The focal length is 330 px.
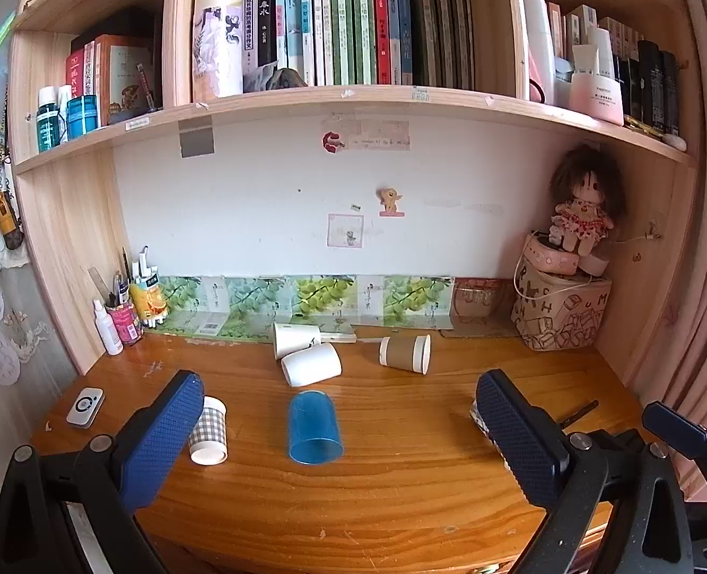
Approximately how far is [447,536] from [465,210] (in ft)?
1.860

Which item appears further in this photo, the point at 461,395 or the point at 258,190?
the point at 258,190

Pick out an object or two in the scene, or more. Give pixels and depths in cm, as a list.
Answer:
- desk [389, 496]: 35.1 cm

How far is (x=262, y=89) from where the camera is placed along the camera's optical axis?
1.019 ft

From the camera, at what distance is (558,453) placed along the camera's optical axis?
62 millimetres

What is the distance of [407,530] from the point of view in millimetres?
306

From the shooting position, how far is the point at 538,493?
0.199 feet

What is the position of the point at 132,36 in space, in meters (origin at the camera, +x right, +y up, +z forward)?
(-0.423, 0.487, 0.376)

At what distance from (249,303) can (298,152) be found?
1.181 feet

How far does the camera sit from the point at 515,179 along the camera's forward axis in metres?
0.580

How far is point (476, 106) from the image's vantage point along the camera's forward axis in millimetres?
275

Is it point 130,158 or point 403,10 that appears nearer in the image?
point 403,10

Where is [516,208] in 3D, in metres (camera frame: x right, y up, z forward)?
(0.343, 0.163, 0.608)

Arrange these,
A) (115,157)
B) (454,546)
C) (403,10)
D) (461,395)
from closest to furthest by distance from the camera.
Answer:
(454,546)
(403,10)
(461,395)
(115,157)

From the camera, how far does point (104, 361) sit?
1.812 feet

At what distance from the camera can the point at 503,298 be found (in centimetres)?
70.4

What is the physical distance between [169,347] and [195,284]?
0.171 metres

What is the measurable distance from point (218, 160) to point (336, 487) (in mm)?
615
